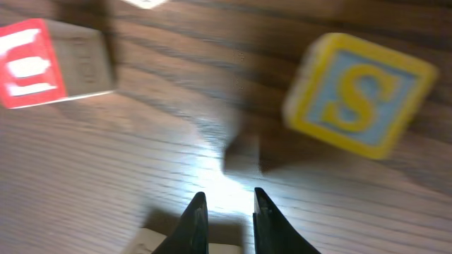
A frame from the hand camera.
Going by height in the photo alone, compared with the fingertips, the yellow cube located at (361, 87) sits higher.
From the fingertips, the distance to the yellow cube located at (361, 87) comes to 0.07 m.
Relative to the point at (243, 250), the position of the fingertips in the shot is higher.
